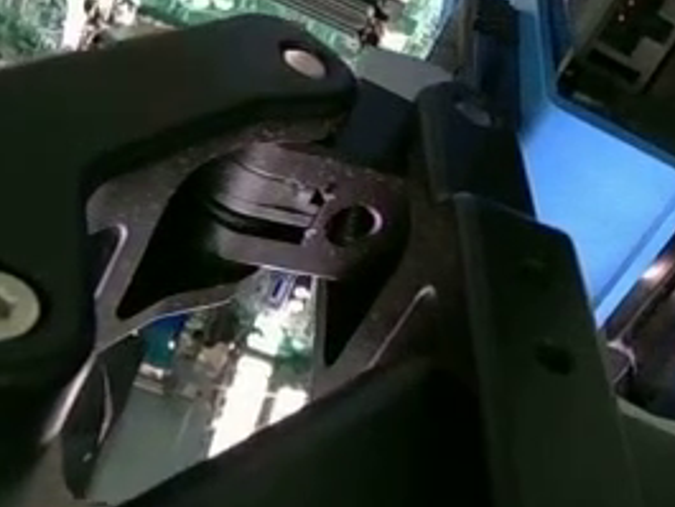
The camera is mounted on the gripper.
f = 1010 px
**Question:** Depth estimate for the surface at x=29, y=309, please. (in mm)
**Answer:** 73 millimeters

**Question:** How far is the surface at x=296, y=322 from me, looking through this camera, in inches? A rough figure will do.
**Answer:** 19 inches

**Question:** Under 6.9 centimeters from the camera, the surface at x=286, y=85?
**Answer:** no

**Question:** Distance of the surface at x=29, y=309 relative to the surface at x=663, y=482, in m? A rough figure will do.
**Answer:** 0.05 meters

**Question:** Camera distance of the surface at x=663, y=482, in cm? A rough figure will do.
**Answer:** 8 centimeters

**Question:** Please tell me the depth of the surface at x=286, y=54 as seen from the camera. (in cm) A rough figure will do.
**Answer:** 11 centimeters

